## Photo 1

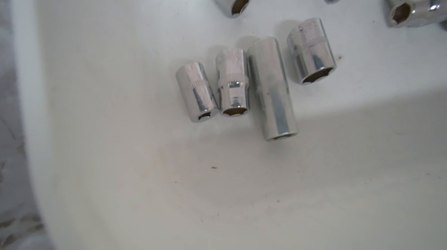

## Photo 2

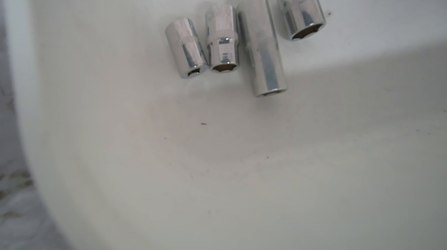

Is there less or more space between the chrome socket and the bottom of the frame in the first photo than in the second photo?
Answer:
Less
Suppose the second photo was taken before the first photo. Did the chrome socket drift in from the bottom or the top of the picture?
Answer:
The top
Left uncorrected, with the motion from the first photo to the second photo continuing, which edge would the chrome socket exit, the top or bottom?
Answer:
Top
